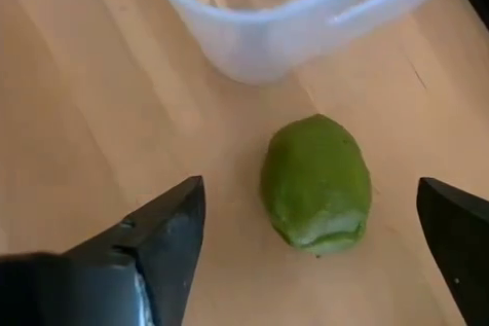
Operator: the 3d offset from hand to the olive-green fruit seen at (316, 181) in hand frame
Robot: 0.1 cm to the right, 0.0 cm up, 1.1 cm forward.
